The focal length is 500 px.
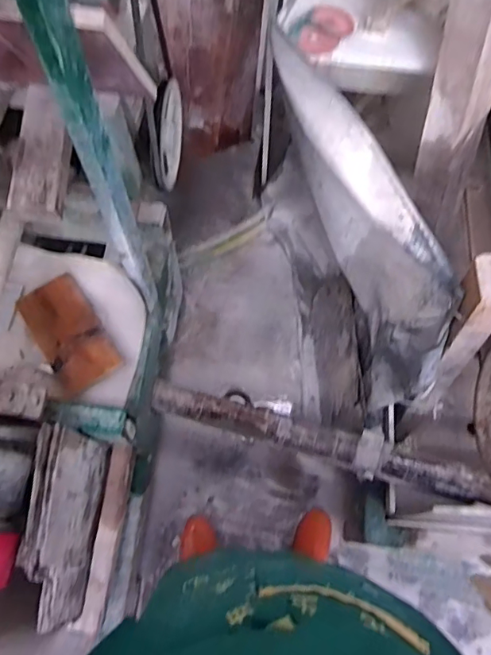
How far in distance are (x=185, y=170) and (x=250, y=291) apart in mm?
433

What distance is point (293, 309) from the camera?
1470 millimetres

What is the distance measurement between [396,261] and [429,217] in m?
0.192

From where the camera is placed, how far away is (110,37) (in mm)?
530

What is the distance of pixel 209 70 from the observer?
1.330 metres

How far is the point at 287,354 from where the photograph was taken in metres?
1.412

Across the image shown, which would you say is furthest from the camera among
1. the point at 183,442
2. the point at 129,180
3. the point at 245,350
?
the point at 245,350

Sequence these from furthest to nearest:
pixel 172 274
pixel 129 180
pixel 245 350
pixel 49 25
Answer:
pixel 245 350, pixel 172 274, pixel 129 180, pixel 49 25

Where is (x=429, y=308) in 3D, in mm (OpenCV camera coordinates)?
(318, -34, 858)

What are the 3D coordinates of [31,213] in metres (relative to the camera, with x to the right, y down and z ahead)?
(-0.309, -0.165, 0.717)

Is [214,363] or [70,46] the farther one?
[214,363]

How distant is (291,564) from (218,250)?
1.134 meters

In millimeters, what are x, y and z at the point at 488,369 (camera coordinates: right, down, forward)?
(430, 74, 879)

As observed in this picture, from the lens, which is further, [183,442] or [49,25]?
[183,442]

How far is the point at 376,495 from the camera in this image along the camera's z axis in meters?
1.093

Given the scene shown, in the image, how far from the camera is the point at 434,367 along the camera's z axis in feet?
2.844

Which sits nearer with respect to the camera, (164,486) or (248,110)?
(164,486)

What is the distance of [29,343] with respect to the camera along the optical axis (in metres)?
0.962

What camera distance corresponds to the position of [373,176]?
34.16 inches

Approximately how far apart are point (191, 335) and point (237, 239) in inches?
13.35

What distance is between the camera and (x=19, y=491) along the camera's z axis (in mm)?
696

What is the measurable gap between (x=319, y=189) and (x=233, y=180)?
575mm

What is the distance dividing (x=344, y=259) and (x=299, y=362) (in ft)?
1.190
